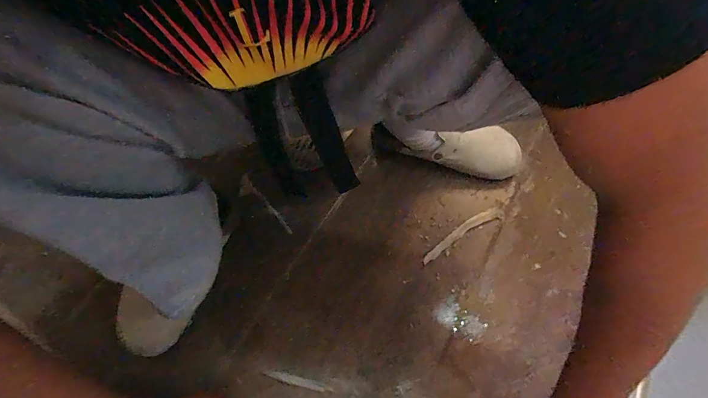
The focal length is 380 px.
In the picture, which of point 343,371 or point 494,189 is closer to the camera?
point 343,371

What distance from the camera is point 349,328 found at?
49.4 centimetres

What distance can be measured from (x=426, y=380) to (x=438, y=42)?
0.385 metres

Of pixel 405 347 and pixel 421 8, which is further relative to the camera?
pixel 405 347

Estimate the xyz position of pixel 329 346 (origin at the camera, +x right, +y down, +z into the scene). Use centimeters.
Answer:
(-3.1, 18.8, 48.2)

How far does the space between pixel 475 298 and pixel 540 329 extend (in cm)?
8.5

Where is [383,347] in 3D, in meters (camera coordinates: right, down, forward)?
(0.037, 0.189, 0.481)

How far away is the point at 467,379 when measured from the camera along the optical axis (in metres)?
0.458

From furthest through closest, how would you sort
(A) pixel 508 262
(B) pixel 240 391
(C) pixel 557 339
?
1. (A) pixel 508 262
2. (C) pixel 557 339
3. (B) pixel 240 391

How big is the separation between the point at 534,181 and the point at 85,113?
0.565 m

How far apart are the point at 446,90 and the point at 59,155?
0.839ft

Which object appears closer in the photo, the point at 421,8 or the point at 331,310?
the point at 421,8

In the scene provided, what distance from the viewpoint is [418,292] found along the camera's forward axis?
51.7cm

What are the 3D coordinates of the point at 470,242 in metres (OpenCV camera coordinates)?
(0.167, 0.063, 0.548)

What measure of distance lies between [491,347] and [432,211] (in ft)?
0.663

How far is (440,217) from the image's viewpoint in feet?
1.870

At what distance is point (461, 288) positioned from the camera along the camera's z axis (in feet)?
1.690

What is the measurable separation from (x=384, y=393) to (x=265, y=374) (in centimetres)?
14.5

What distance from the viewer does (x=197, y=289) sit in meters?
0.395

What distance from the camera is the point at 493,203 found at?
1.886 ft

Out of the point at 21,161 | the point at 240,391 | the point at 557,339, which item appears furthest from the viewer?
the point at 557,339

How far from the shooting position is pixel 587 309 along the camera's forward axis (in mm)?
305

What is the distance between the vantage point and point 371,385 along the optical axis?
458 mm
